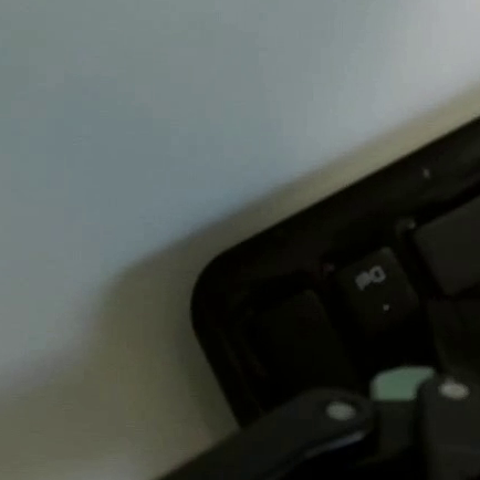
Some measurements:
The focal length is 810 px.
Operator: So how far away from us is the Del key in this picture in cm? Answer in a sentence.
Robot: The camera sees the Del key at a depth of 17 centimeters.
